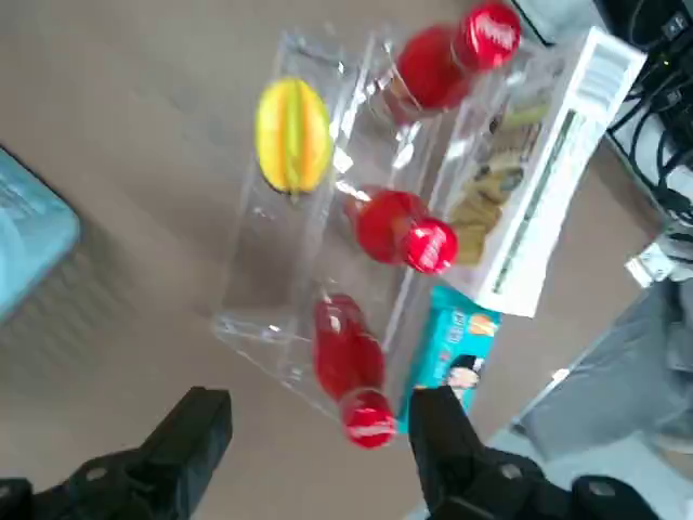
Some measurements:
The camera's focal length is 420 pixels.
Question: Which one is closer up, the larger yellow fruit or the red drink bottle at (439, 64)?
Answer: the red drink bottle

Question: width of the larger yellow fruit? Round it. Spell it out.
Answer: seven centimetres

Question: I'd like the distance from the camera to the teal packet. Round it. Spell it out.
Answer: thirty centimetres

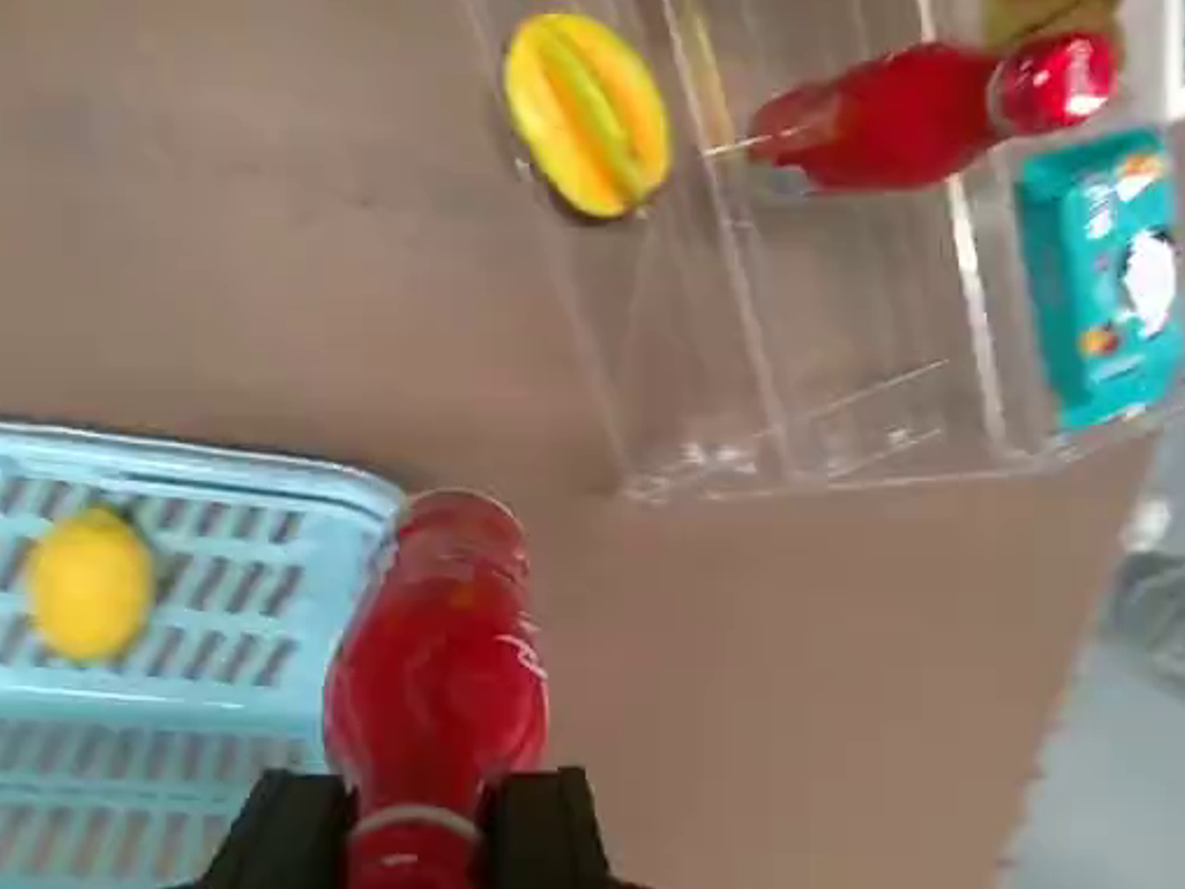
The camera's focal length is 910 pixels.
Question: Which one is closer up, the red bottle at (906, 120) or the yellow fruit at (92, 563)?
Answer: the red bottle

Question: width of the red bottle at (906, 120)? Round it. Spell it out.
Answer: five centimetres

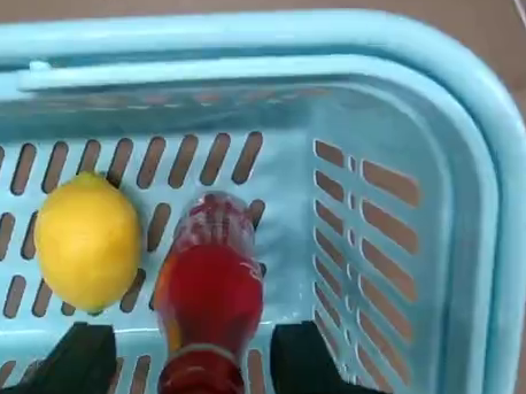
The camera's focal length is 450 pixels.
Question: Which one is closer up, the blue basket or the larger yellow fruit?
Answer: the blue basket

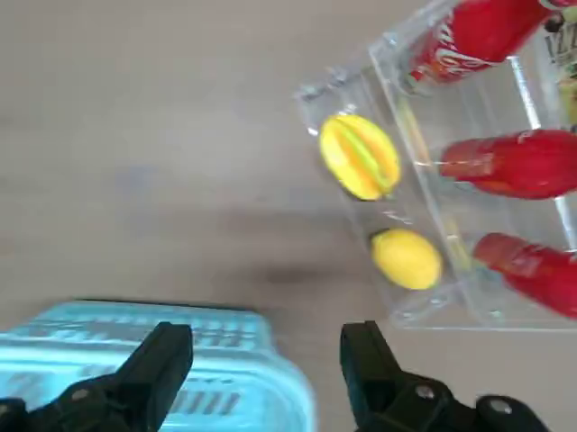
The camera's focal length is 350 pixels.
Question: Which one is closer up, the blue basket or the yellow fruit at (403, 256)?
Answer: the blue basket

